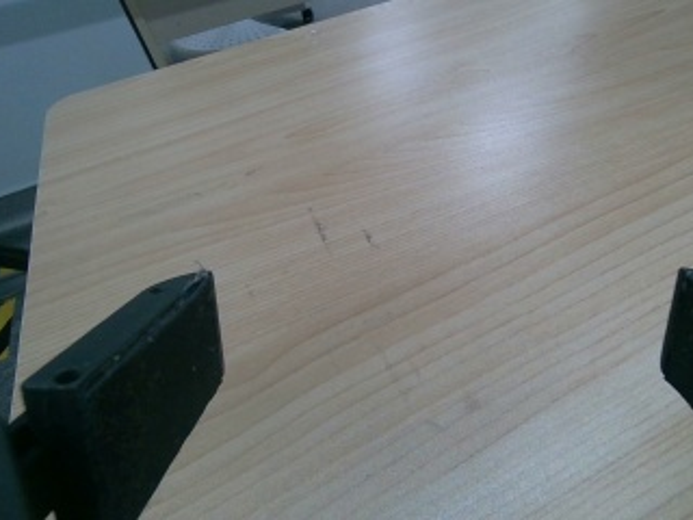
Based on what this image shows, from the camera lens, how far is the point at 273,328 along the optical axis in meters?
0.21

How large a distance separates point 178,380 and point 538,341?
0.472 feet

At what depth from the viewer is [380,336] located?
0.644 feet

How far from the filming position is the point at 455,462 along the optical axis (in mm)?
156

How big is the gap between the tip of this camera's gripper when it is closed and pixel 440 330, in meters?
0.09

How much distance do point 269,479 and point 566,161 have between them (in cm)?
21.7

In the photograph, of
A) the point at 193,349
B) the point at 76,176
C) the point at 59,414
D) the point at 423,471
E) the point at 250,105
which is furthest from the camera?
the point at 250,105

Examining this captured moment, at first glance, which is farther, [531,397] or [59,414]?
[531,397]

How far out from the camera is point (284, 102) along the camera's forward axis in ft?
1.15

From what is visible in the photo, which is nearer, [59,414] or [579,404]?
[59,414]

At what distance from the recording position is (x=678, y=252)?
19.6cm

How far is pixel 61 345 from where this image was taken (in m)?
0.23

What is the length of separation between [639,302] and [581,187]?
7.6 centimetres

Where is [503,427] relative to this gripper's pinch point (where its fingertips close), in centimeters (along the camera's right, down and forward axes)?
(3.5, 5.3, 4.9)

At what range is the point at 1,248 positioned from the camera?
1131 millimetres

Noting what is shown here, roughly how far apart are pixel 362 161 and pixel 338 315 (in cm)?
11.3

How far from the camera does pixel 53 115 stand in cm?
39.7

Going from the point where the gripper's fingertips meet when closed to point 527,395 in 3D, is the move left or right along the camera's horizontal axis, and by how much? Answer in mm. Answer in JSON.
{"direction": "right", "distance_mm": 46}

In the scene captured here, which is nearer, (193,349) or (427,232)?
(193,349)

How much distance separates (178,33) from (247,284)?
124.0 centimetres

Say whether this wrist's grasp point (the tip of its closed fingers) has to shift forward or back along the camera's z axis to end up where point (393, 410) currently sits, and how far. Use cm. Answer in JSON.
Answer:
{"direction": "forward", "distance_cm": 6.2}

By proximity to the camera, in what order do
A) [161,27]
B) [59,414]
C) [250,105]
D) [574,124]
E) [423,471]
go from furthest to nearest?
1. [161,27]
2. [250,105]
3. [574,124]
4. [423,471]
5. [59,414]

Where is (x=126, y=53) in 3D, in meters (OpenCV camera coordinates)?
(-0.541, -0.513, 1.207)

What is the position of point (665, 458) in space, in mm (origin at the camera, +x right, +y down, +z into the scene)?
(104, 65, 143)

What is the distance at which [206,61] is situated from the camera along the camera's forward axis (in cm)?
42.5

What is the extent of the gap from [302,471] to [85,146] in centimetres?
29.7

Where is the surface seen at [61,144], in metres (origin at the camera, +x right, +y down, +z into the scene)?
(-0.207, -0.085, 0.361)
